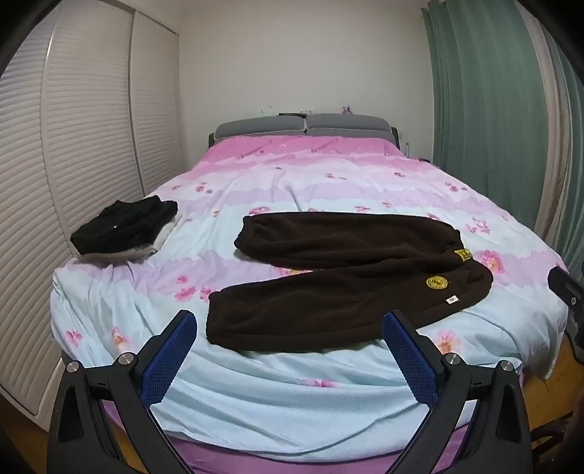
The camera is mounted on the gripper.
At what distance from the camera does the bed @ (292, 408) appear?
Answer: 21.2 cm.
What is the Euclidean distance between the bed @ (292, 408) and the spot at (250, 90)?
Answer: 263.1 cm.
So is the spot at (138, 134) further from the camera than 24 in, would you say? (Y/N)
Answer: Y.
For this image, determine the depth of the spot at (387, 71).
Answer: 175.2 cm.
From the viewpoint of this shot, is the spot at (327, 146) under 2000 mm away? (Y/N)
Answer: Y.
